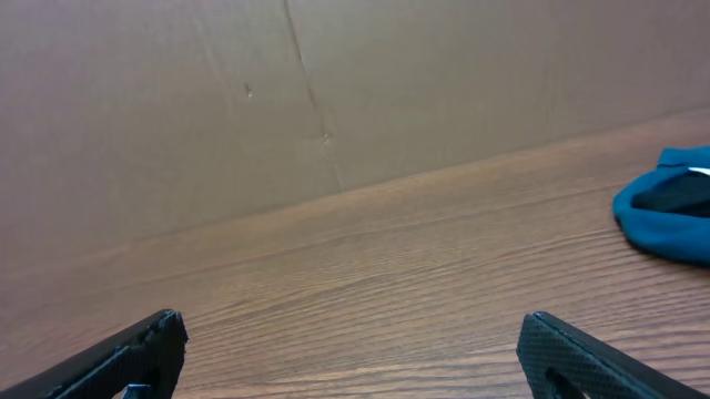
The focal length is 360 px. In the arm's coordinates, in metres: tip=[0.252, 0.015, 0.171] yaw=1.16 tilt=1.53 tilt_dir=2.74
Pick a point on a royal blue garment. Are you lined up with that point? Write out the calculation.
Royal blue garment: at (671, 234)
Going straight down, the gripper lands: below the picture
Gap right in the picture ≈ 0.239 m
Gap up in the picture ≈ 0.191 m
Picture right, in the arm's axes = (cos(yaw), sin(yaw)) = (cos(1.16), sin(1.16)) = (0.399, 0.917)
Picture up, in the arm's axes = (-sin(yaw), cos(yaw)) = (-0.917, 0.399)
Move = gap right × picture right + gap up × picture up = 0.239 × (0.399, 0.917) + 0.191 × (-0.917, 0.399) = (-0.080, 0.295) m
New position = tip + move = (0.252, 0.015) + (-0.080, 0.295) = (0.172, 0.310) m
Length of the move = √((-0.080)² + 0.295²) = 0.306 m
Lined up (within 0.02 m)? 0.306 ≥ 0.02, so no
